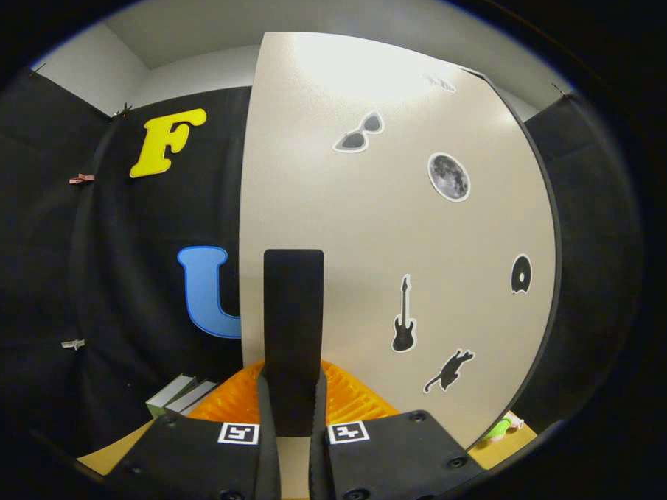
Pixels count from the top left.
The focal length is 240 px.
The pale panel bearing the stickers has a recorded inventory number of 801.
Quick sanity check: the pale cabinet door at x=392, y=227 more than 40 cm out from the camera? Reply YES or NO.
NO
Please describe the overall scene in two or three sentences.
A pale, flat panel decorated with dark stickers, including sunglasses, a moon and a guitar, stands in front of a gripper. Behind it, black fabric covers the walls, and large colourful letters hang on the left. Part of an orange object is visible behind the gripper, and a few other items rest on a yellowish surface below.
Compared with the spot at x=421, y=143, is the spot at x=309, y=283 farther from the camera? Reply YES or NO.
NO
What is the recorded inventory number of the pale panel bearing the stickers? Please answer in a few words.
Inventory number 801
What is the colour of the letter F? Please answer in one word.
Yellow
Along the viewing direction, how far away is the black vertical handle at x=293, y=316?
12.0 cm
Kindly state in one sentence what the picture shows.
The picture shows a wide-angle view from a gripper facing a pale panel with stickers, with black drapery and large letters to the left.
